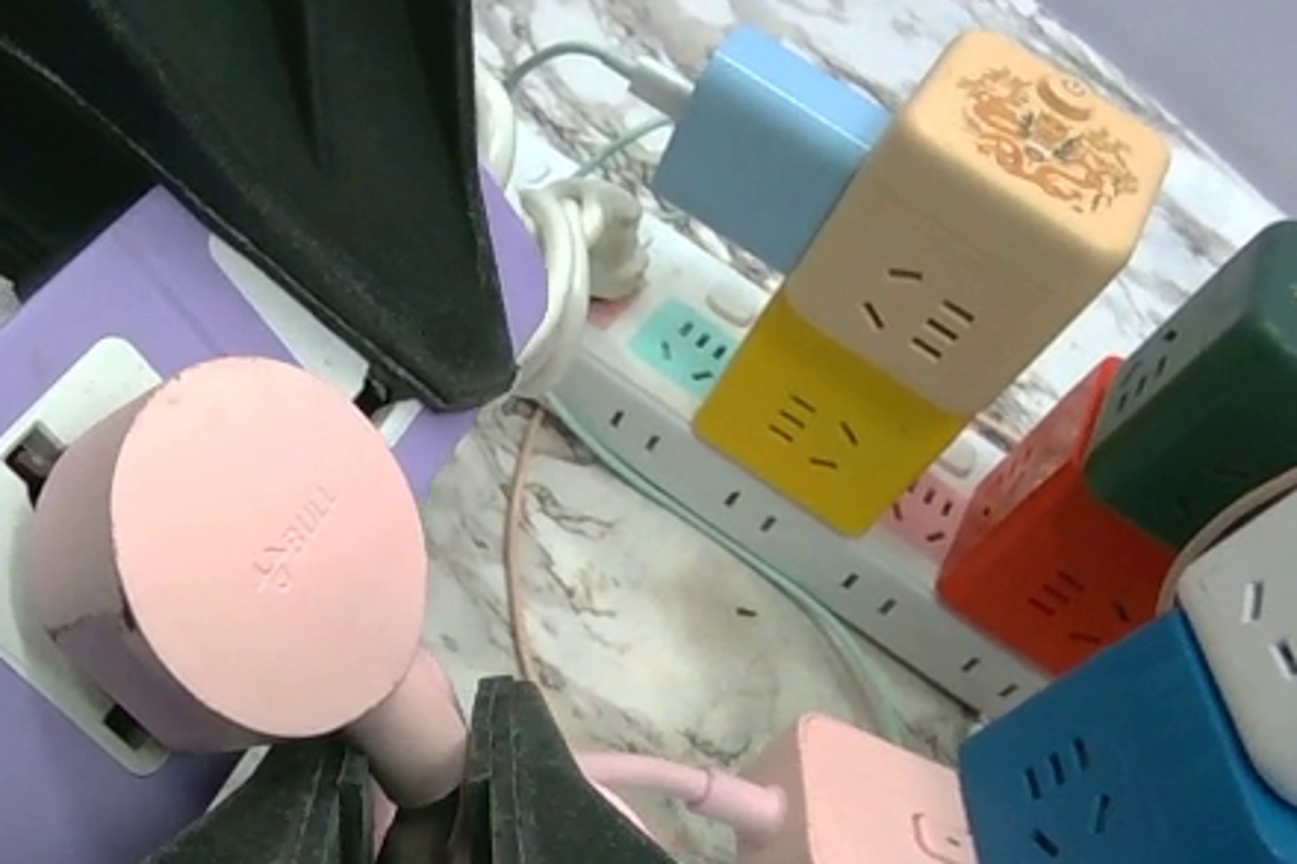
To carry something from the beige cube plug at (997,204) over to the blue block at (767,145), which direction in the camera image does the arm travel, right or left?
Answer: left
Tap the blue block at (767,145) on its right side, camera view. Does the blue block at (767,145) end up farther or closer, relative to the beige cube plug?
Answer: farther
